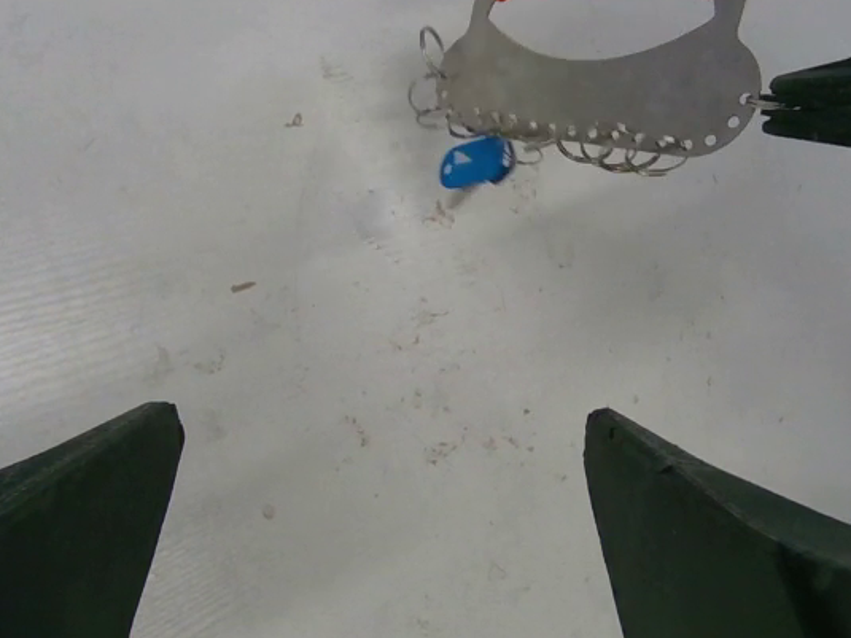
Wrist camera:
Question: Distance from the jaw tips to the blue-headed key at <474, 163> along the approach axis?
Answer: about 235 millimetres

Question: How far left/right must the TCP travel to sit in line with the blue-headed key at <474, 163>?
Answer: 42 millimetres right

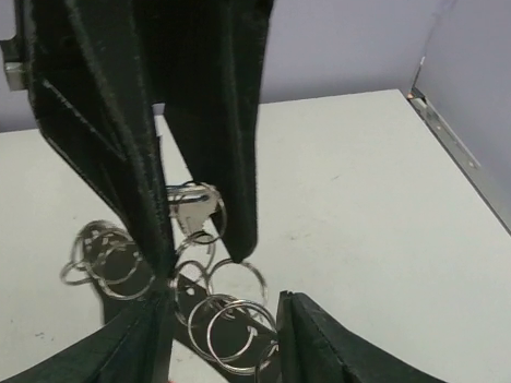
Question: Distance from the jaw tips to the silver key at <198, 207> along the approach axis?
Answer: about 28 millimetres

Question: How far left/right must the TCP travel to sit in line with the silver key at <198, 207>?
Answer: 9 millimetres left

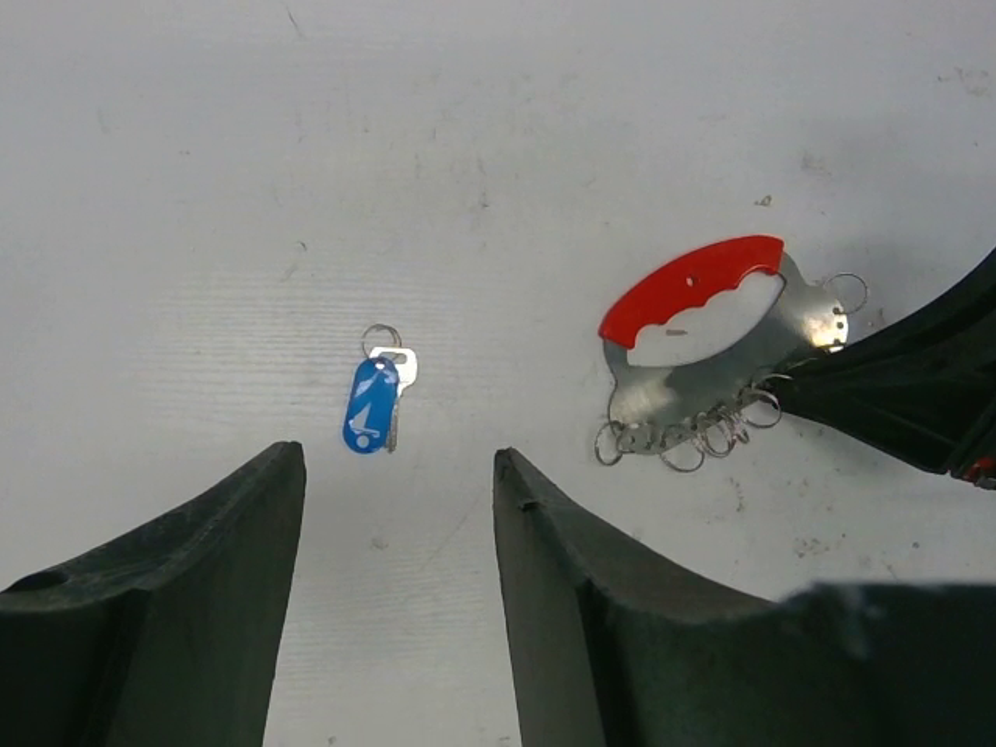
Question: Distance from the jaw tips to the blue-headed key at <372, 402> along the approach axis?
Answer: about 124 millimetres

Question: How far left/right must the TCP travel to sit in line with the blue-headed key at <372, 402>?
Answer: 20 millimetres left

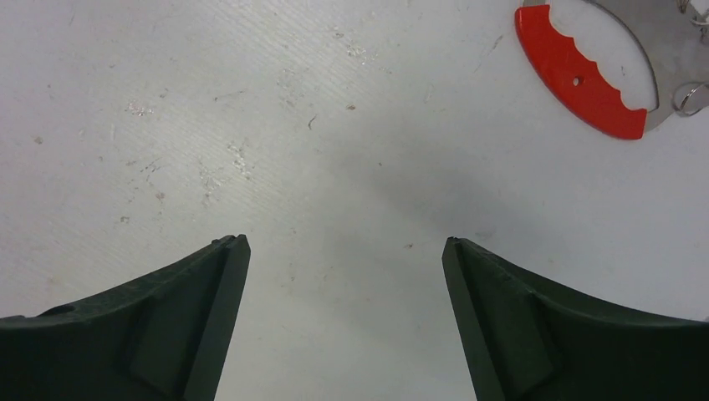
Question: Distance from the jaw tips to the silver metal sheet at <665, 43> along the approach axis?
Answer: about 140 millimetres

Question: How far left/right must the TCP travel to sit in line with the silver metal sheet at <665, 43>?
Answer: 202 millimetres right

